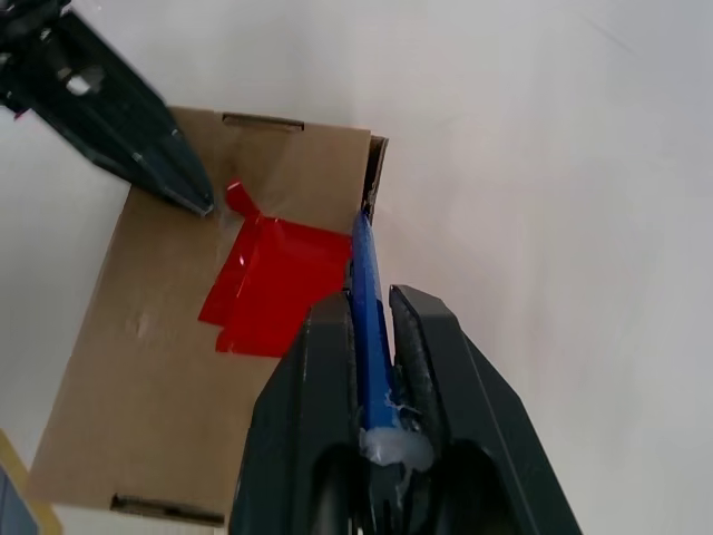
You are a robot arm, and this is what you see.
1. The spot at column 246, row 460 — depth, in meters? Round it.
I'd estimate 0.06 m.
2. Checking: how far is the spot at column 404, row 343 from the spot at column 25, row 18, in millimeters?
Roughly 142 mm in a straight line.
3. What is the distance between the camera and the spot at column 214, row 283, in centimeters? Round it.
Roughly 14 cm from the viewpoint.
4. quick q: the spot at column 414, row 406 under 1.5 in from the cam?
no
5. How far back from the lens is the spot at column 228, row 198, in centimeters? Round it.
About 15 cm from the camera.
